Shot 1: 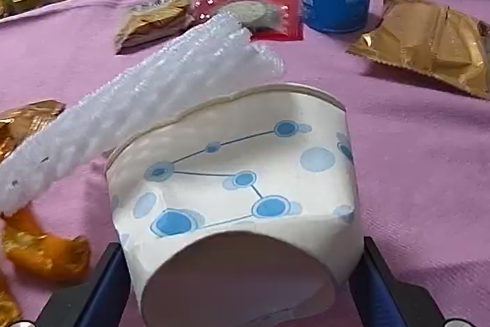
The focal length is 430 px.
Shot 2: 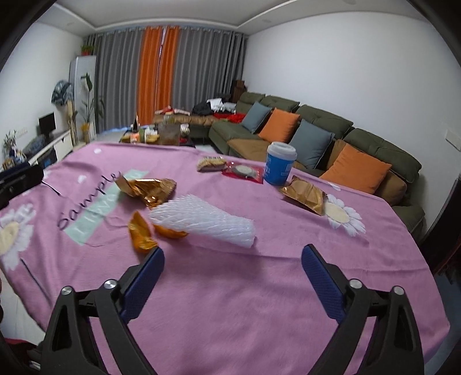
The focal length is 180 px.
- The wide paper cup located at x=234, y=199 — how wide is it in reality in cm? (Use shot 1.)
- approximately 6.1cm
